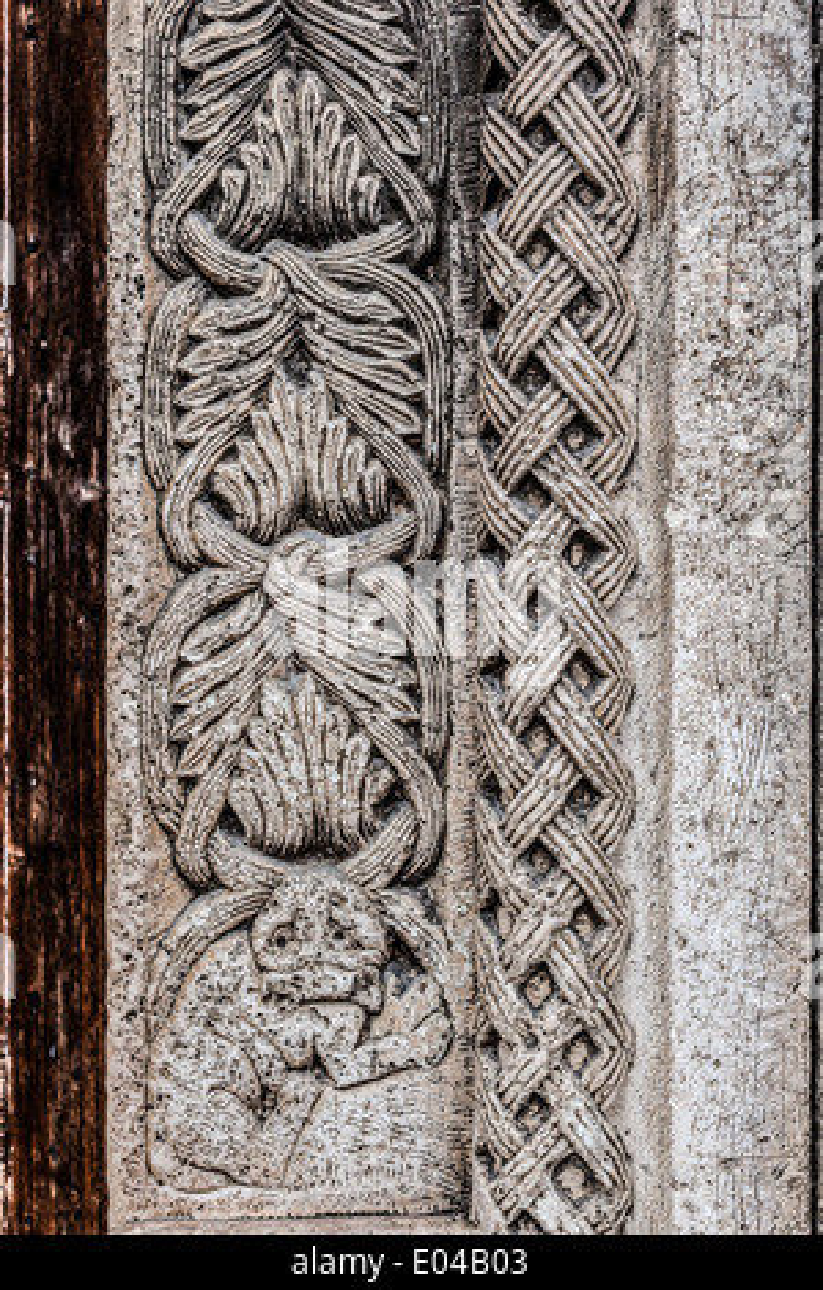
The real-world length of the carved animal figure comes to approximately 22 cm.
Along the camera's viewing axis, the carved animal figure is 120 cm out.
